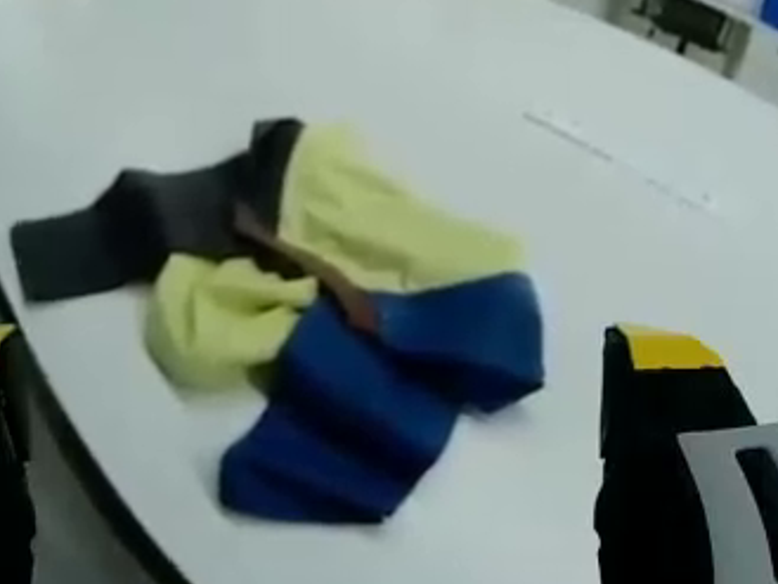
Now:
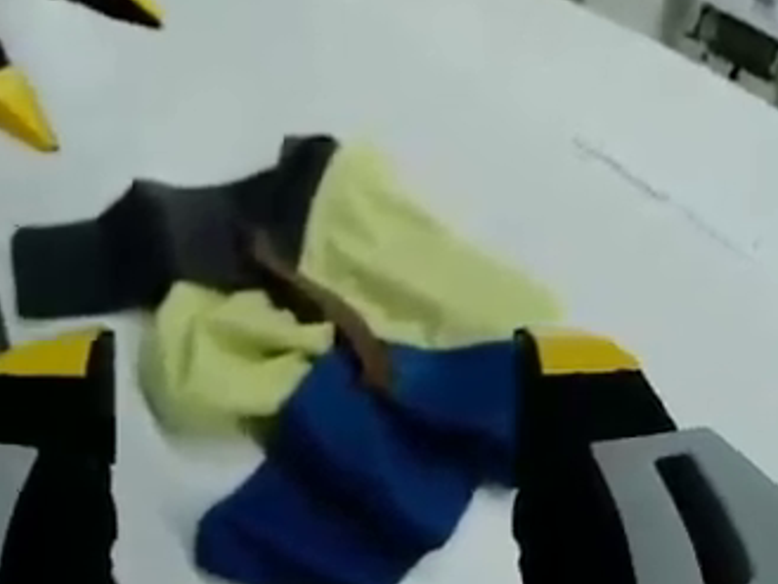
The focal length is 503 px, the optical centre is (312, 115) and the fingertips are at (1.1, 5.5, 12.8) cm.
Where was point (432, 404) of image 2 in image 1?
[414, 341]
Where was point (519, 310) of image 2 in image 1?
[482, 257]
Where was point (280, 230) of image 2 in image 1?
[258, 203]
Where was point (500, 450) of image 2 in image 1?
[484, 379]
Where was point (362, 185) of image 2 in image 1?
[329, 160]
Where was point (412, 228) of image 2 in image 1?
[378, 193]
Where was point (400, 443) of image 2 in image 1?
[390, 377]
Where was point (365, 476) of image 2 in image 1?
[363, 409]
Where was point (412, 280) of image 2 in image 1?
[383, 237]
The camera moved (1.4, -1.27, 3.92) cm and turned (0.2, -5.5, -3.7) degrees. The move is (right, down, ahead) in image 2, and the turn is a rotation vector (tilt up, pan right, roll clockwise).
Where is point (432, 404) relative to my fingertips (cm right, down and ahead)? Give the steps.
Same point in image 1: (414, 341)
Lens distortion: too large to triangulate
Depth by eye ≈ 22.2 cm
Right of the camera ≈ 6.2 cm
Down from the camera ≈ 14.8 cm
From the fingertips = (right, down, depth) - fingertips = (6.2, 14.8, 22.2) - (1.1, 5.5, 12.8) = (5.1, 9.3, 9.4) cm
Between the fingers? no
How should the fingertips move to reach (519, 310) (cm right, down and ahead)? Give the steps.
Same point in image 1: (482, 257)
Lens distortion: too large to triangulate
Depth by eye ≈ 26.3 cm
Right of the camera ≈ 12.2 cm
Down from the camera ≈ 11.5 cm
From the fingertips = (right, down, depth) - fingertips = (12.2, 11.5, 26.3) - (1.1, 5.5, 12.8) = (11.1, 6.0, 13.5) cm
Between the fingers? no
